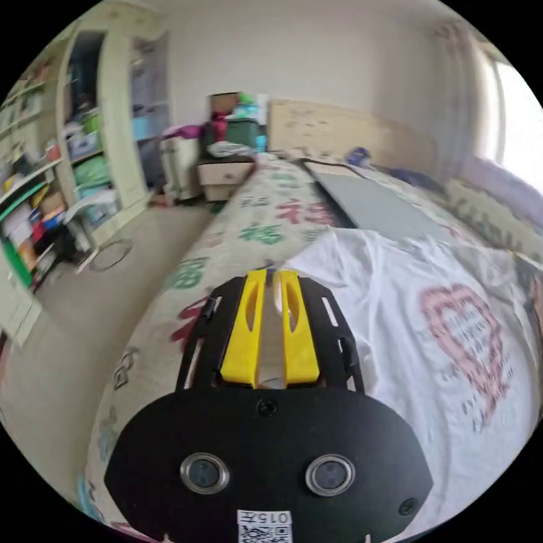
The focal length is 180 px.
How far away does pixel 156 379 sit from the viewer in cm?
18.3

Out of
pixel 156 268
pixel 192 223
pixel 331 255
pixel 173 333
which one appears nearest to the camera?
pixel 173 333

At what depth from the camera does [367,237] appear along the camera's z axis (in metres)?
0.426

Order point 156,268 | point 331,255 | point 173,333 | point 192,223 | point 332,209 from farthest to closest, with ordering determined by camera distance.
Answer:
point 192,223 > point 156,268 > point 332,209 > point 331,255 > point 173,333

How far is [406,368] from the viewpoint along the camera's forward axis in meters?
0.187

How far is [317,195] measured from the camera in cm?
74.0

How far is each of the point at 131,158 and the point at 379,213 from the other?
2.536m

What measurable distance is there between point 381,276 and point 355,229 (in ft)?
0.602

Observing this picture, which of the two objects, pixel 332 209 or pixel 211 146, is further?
pixel 211 146

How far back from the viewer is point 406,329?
0.762 feet

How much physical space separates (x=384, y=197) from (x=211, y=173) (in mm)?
1504

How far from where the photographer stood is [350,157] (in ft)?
5.548

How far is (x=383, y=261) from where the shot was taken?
14.33 inches

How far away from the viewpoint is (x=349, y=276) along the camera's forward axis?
0.333 meters

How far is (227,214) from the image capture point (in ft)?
1.909

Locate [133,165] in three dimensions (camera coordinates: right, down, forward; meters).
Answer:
(-1.695, -1.281, 1.540)

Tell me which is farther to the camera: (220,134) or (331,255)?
(220,134)

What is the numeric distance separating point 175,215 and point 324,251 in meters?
1.967

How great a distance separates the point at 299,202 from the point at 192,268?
19.13 inches

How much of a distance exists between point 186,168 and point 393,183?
2.112 m

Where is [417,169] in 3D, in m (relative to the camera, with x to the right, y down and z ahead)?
(1.917, -1.329, 1.604)

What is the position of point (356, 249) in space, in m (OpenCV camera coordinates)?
(0.203, -0.053, 0.394)

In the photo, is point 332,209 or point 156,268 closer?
point 332,209
